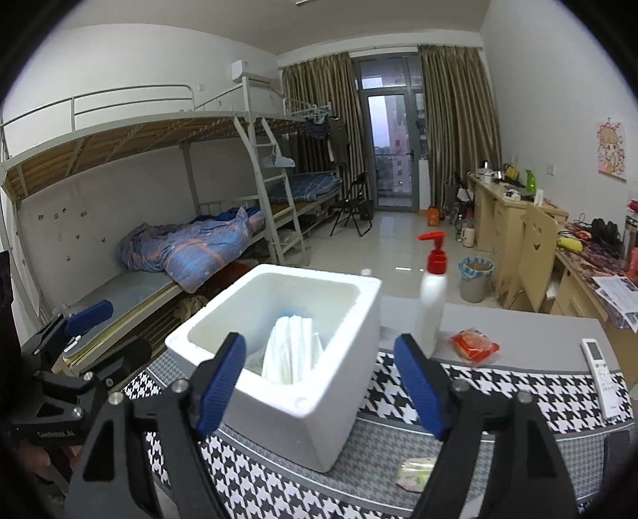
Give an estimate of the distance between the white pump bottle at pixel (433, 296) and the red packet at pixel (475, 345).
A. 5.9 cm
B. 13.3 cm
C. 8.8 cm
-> B. 13.3 cm
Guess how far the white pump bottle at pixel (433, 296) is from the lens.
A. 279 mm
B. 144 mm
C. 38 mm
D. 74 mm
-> A. 279 mm
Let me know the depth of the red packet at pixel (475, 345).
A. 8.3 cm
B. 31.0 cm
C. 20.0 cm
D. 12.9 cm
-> B. 31.0 cm
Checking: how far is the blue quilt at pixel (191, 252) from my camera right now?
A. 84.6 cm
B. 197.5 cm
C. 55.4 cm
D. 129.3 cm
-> D. 129.3 cm
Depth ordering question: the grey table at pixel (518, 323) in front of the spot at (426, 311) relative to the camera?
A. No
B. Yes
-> A. No
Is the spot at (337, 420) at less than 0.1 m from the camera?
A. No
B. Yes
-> A. No
